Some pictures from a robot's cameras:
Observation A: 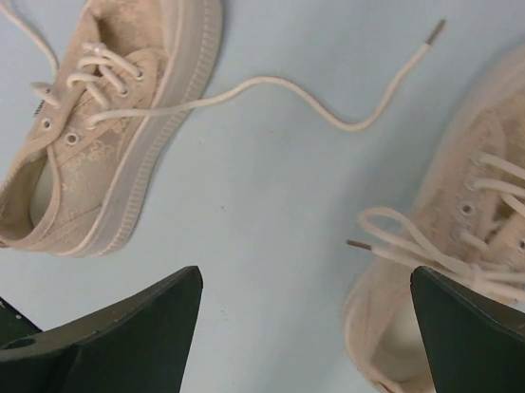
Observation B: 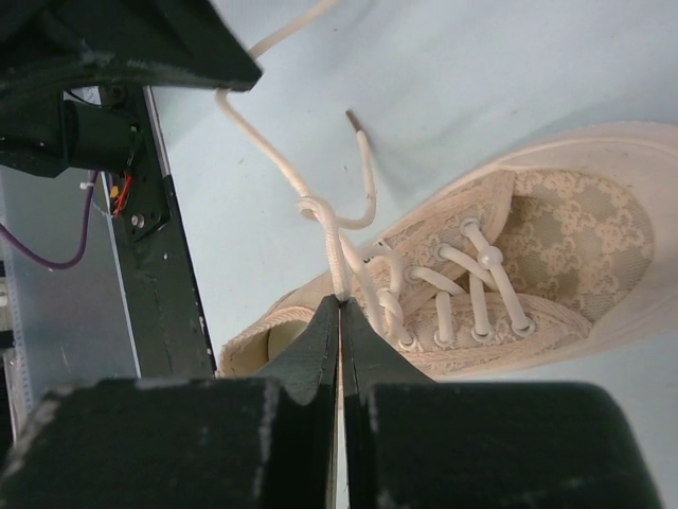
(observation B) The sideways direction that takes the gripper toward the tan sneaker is right.
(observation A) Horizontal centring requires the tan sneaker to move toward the right.
